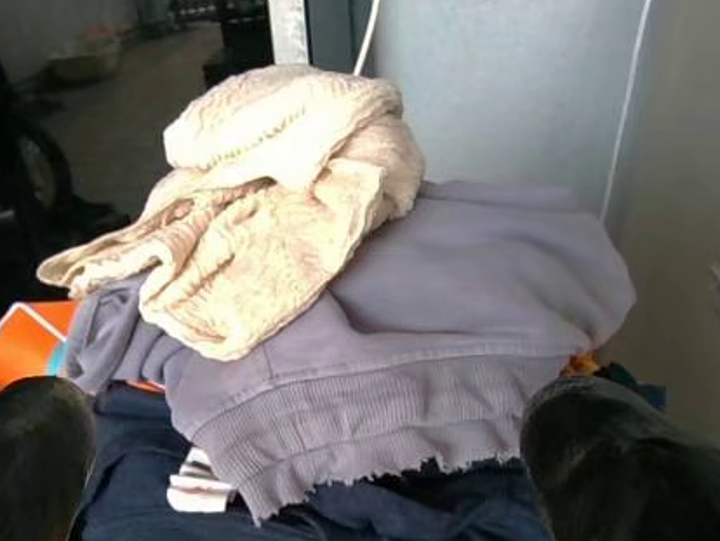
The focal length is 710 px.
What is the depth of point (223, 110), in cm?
38.5
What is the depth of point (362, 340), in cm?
34.0
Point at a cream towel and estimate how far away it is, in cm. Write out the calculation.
Pixel: (294, 159)
Opposite edges: (141, 307), (381, 80)
Size in pixels = sqrt((381 - 141)^2 + (307 - 80)^2) = 330 px
Actual size ≈ 17.5 cm
Depth = focal length * actual size / size in pixels = 710 * 17.5 / 330 = 37.7 cm
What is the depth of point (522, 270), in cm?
35.8
